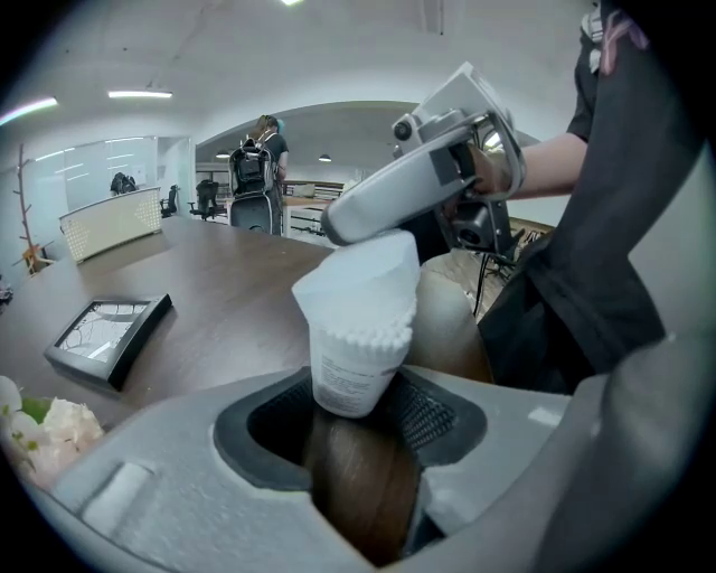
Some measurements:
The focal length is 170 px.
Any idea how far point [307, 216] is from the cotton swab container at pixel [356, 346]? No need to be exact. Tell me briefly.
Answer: About 308 cm, straight-line.
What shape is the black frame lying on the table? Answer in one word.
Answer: Rectangular
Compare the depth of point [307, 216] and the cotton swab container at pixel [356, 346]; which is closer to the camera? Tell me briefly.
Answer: The cotton swab container at pixel [356, 346] is closer to the camera.
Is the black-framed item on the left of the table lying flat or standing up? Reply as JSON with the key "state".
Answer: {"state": "lying flat"}
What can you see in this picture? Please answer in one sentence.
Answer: A white container of cotton swabs is held in a gripper over a dark wooden table, with another handheld gripper device beside it, a black frame and pale flowers to the left, and a person wearing a backpack in the background of an office-like room.
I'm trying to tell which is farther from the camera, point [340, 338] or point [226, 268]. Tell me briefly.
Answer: It's point [226, 268].
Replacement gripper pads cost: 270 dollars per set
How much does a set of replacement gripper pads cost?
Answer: 270 dollars per set
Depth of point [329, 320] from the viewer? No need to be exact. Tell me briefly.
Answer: 7 cm or so.
